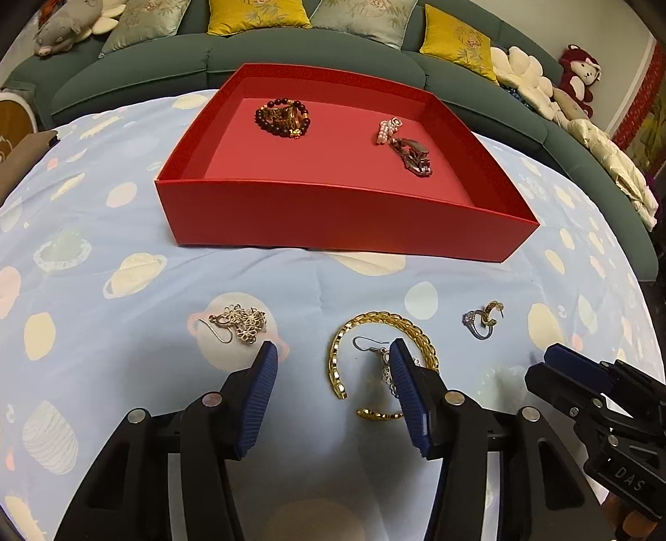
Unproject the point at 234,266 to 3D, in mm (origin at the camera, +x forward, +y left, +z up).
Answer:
(145, 55, 3)

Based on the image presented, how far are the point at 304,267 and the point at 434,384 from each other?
0.314ft

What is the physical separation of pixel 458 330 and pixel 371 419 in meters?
0.078

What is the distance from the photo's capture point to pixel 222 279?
139mm

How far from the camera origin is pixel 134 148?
0.192 meters

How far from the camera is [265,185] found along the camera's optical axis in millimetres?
115

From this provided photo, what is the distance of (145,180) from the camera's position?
6.77 inches

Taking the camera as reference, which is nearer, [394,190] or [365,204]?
[365,204]

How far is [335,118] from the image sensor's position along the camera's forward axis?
0.890 ft

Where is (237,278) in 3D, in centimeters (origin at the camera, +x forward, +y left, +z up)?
(14.2, 5.2, -0.4)

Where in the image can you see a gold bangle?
[423,339]

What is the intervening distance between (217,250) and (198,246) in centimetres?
1.3

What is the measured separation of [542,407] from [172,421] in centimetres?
21.4

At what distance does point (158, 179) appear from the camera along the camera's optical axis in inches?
4.11

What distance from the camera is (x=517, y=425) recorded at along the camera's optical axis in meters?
0.059

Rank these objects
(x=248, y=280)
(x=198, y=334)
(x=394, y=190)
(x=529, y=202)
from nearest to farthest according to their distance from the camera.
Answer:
(x=198, y=334) → (x=248, y=280) → (x=394, y=190) → (x=529, y=202)

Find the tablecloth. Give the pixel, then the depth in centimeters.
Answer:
[115,232], 14.1 centimeters

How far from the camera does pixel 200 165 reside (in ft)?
0.548

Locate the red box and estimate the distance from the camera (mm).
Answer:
(333, 214), 136 mm

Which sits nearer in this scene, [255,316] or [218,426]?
[218,426]
